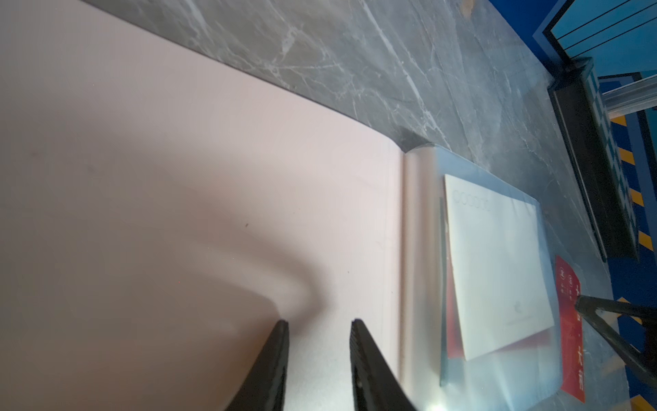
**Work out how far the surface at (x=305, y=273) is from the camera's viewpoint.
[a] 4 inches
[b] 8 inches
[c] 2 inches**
a

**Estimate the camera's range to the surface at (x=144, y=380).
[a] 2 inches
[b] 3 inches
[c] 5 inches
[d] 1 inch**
b

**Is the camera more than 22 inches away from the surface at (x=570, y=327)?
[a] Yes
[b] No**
b

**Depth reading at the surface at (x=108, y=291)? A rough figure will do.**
3 inches

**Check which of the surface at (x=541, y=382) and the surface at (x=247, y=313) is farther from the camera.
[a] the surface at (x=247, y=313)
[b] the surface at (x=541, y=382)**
b

